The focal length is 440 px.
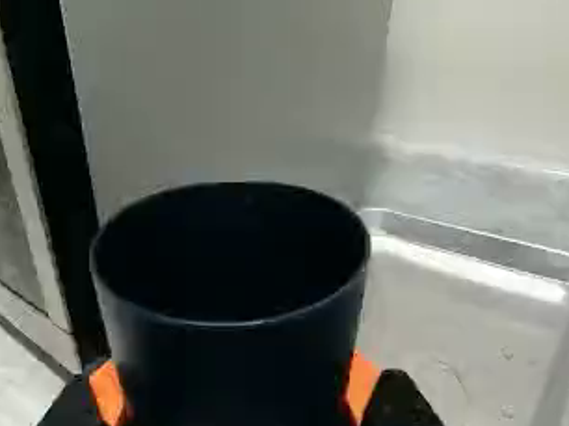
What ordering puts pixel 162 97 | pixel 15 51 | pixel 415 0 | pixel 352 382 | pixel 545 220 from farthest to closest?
1. pixel 415 0
2. pixel 545 220
3. pixel 162 97
4. pixel 15 51
5. pixel 352 382

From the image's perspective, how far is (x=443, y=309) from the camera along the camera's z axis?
39.0cm

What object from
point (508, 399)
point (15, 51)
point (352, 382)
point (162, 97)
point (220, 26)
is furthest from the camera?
point (508, 399)

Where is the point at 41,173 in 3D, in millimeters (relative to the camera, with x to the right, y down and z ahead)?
(-112, -18, 199)

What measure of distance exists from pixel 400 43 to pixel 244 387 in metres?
0.497

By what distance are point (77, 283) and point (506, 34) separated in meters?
0.447

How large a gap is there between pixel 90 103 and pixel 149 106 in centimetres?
3.6

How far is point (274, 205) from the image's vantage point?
0.160m

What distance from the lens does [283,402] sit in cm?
10.3

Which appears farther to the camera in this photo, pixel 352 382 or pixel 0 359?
pixel 0 359

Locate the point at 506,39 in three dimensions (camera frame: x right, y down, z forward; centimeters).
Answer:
(20.6, -15.8, 47.0)

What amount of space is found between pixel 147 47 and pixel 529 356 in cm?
32.5

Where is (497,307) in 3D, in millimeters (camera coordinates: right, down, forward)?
(180, 83, 394)

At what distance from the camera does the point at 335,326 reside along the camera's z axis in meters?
0.103

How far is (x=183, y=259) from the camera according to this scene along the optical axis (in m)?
0.157

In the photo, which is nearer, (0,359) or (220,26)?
(220,26)

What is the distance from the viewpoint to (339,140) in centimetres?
44.2

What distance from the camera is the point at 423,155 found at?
521mm

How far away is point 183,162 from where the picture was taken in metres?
0.269

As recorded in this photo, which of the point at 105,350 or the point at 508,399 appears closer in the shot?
the point at 105,350

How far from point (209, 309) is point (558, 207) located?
41.1 centimetres

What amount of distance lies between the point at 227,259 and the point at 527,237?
1.334ft

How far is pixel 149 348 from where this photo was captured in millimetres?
97
